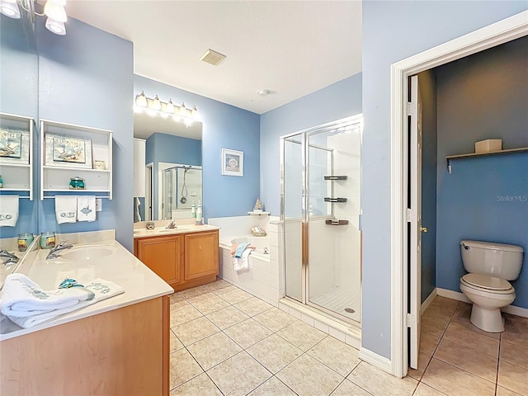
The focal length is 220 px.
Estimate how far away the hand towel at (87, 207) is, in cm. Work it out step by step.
Opposite edges: (86, 195), (86, 221)
Actual size ~ 22.4 cm
Size in pixels = 221 - 195 = 26 px
Depth = focal length * actual size / size in pixels = 220 * 22.4 / 26 = 189.5 cm
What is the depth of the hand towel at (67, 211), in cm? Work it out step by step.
Opposite edges: (65, 195), (65, 223)
Actual size ~ 23.0 cm
Size in pixels = 223 - 195 = 28 px
Depth = focal length * actual size / size in pixels = 220 * 23.0 / 28 = 180.7 cm
